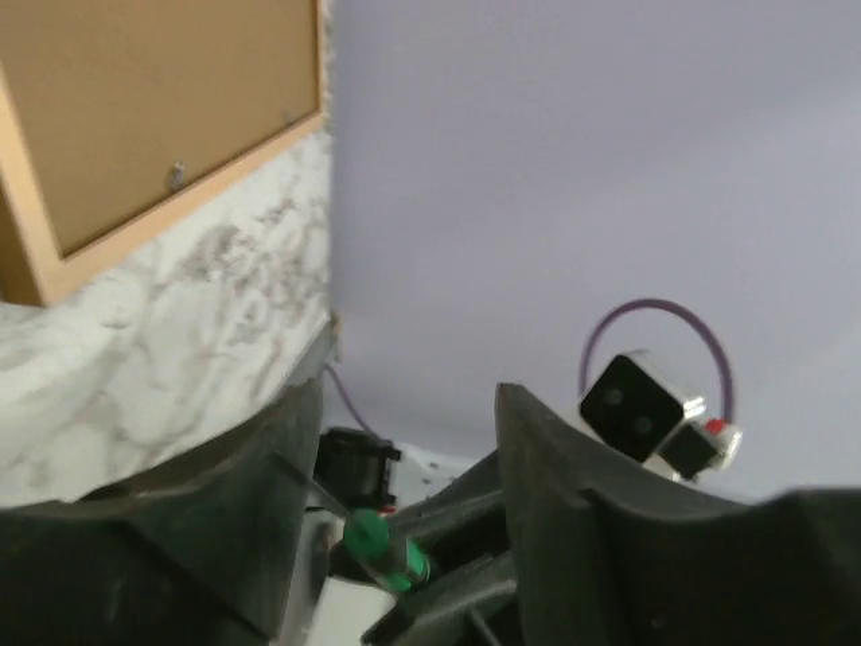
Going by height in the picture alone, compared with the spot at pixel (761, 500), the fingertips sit higher.
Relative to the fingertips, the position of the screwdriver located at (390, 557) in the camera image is lower.
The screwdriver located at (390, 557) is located 43 mm from the end effector's fingertips.
